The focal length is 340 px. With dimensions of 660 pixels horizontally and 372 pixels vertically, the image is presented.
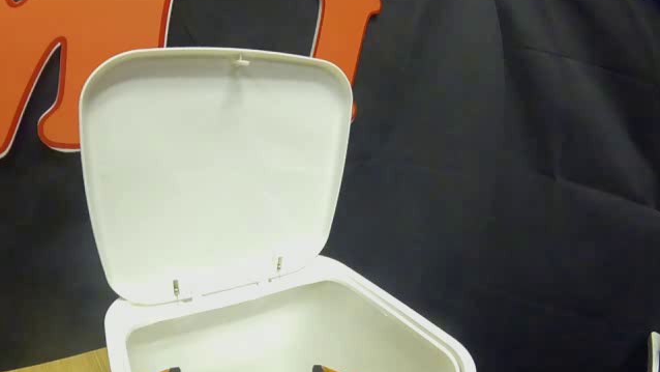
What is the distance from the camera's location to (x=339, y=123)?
0.907 feet

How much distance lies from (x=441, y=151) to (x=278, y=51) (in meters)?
0.35

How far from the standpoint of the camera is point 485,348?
1.830 feet

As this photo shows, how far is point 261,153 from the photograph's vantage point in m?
0.24

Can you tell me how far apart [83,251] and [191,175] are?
21.2 cm

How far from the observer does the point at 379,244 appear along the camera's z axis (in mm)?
662

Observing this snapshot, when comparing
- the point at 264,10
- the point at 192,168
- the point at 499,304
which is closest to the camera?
the point at 192,168

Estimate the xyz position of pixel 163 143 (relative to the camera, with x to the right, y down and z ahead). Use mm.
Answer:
(-105, -34, 193)

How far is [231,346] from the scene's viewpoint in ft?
0.84

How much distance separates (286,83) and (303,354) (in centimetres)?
29.8

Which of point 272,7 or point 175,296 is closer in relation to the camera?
point 175,296

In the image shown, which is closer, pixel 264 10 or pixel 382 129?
pixel 264 10

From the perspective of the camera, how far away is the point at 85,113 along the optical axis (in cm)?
15.2

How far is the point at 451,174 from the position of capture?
58.0 centimetres

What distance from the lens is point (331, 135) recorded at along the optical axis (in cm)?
27.6

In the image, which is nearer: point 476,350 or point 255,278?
point 255,278

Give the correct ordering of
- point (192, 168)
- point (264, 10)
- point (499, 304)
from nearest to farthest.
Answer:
point (192, 168)
point (264, 10)
point (499, 304)

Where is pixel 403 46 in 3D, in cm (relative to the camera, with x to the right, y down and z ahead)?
(14.9, -28.9, 55.3)

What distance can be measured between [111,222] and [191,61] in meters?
0.13

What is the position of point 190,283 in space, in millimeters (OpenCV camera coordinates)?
(-106, 85, 229)

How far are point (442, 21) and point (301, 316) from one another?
1.997ft

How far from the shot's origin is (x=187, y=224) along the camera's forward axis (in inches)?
8.68

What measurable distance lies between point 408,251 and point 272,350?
402mm
